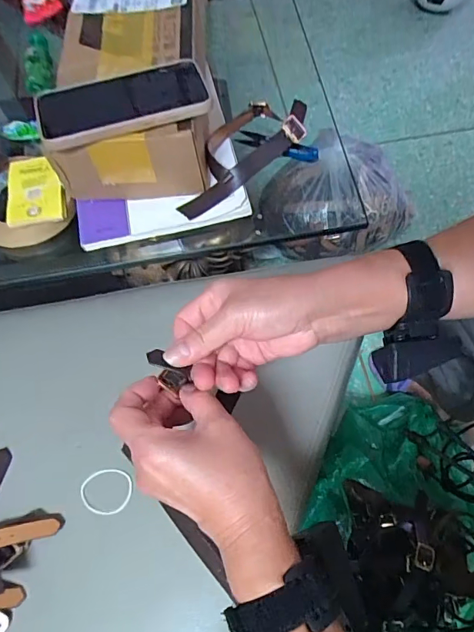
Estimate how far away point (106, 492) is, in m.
0.394
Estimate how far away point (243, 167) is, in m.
0.454
